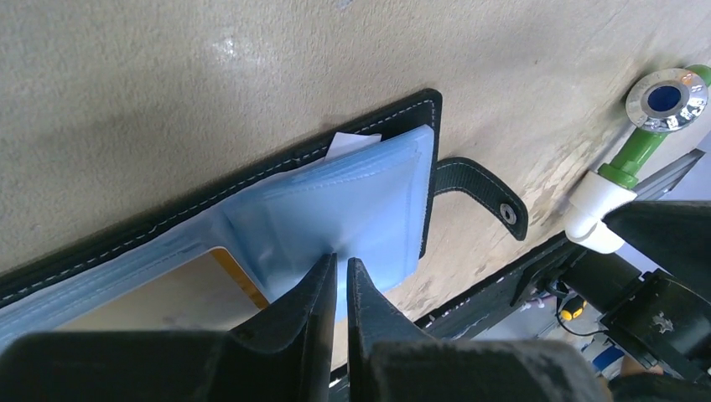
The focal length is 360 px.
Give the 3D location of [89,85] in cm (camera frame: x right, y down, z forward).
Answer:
(-5.5, -2.4, 7.2)

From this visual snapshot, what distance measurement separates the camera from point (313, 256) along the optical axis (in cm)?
13.6

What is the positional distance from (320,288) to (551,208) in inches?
10.26

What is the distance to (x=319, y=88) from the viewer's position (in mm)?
102

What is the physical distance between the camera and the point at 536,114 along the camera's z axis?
0.18 metres

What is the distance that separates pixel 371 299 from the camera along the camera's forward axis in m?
0.10

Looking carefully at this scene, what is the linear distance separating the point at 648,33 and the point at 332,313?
0.23 meters

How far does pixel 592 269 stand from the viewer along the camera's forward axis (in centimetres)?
39.4

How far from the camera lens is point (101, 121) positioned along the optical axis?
7.7 centimetres

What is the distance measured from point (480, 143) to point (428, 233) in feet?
0.19

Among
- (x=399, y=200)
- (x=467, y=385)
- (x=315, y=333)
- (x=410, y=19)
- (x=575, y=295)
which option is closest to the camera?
(x=467, y=385)

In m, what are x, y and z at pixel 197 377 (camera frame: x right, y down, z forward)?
(-0.014, 0.015, 0.030)

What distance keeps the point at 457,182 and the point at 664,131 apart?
0.521 feet

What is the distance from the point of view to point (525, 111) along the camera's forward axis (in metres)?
0.17

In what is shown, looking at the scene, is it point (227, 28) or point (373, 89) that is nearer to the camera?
point (227, 28)

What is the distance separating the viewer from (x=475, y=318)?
0.38 meters

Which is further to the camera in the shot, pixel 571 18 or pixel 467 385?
pixel 571 18
